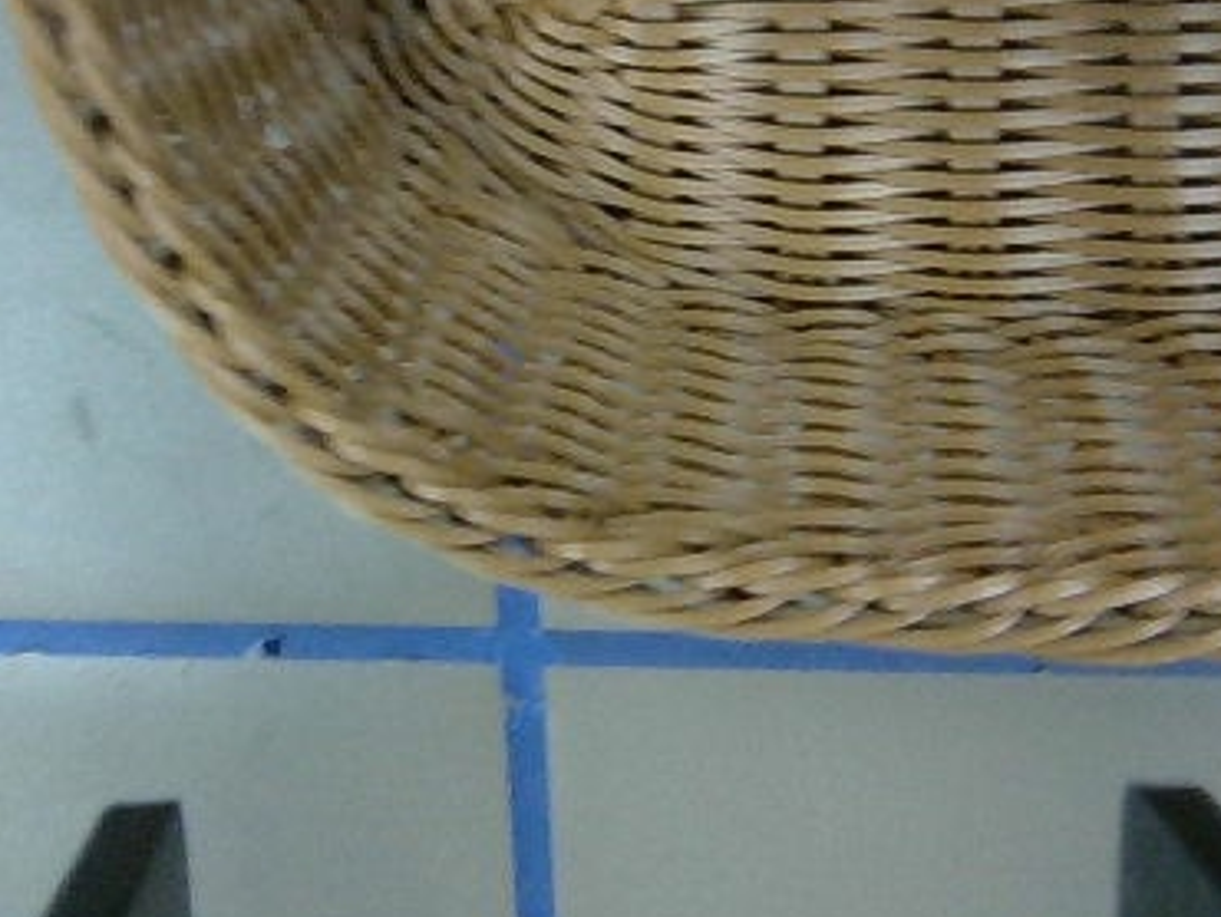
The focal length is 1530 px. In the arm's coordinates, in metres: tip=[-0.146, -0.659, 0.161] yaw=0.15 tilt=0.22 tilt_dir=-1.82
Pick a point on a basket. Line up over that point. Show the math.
Basket: pixel (638, 64)
Going straight down, the gripper lands at: (654, 394)
Offset right in the picture ~ -0.003 m
Offset up in the picture ~ 0.055 m
Picture right, in the arm's axes = (cos(yaw), sin(yaw)) = (cos(0.15), sin(0.15)) = (0.989, 0.149)
Picture up, in the arm's axes = (-sin(yaw), cos(yaw)) = (-0.149, 0.989)
Move = offset right * picture right + offset up * picture up = -0.003 * (0.989, 0.149) + 0.055 * (-0.149, 0.989) = (-0.011, 0.054) m
New position = tip + move = (-0.146, -0.659) + (-0.011, 0.054) = (-0.157, -0.605) m
Distance to move = sqrt((-0.011)**2 + 0.054**2) = 0.055 m
Lined up before the move (within 0.02 m)? 0.055 >= 0.02, so no
